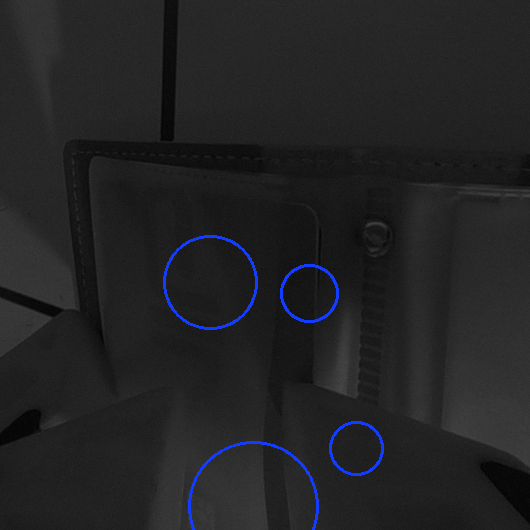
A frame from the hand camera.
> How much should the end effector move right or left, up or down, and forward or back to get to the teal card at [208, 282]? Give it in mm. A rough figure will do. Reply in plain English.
5 millimetres to the left, 15 millimetres up and 19 millimetres forward, gripper frame.
